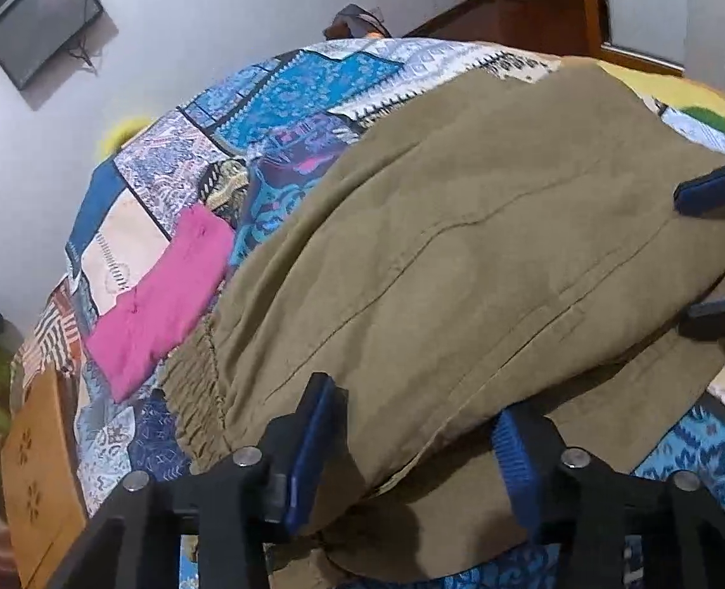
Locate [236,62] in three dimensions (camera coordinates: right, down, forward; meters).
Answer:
(-0.537, -0.926, 1.316)

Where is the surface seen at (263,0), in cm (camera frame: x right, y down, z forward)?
(-44.6, -118.4, 121.5)

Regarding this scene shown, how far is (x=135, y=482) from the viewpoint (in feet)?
0.21

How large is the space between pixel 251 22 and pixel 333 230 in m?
1.58

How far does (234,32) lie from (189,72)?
24.2 cm

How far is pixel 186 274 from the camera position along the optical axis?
44.5 cm

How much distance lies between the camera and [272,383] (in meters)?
0.15

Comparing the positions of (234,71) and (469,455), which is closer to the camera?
(469,455)

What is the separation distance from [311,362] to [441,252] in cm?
6.4

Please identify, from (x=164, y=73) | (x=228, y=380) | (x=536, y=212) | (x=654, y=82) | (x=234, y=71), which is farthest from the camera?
(x=234, y=71)

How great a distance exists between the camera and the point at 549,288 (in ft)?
0.40

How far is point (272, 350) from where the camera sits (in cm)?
15.8

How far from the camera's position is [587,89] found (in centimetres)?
20.6

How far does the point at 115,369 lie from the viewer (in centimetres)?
43.7

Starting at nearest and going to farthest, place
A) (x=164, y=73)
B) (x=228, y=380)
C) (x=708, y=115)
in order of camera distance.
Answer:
(x=228, y=380)
(x=708, y=115)
(x=164, y=73)

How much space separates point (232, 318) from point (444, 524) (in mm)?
143

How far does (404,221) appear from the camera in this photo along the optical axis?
0.538ft

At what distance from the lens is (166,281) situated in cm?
46.4

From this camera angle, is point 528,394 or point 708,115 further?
point 708,115

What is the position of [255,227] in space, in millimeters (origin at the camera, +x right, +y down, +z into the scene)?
(-90, -55, 313)

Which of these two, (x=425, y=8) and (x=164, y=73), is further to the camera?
(x=425, y=8)

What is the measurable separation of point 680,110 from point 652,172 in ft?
0.64

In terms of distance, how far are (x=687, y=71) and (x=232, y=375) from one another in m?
1.22
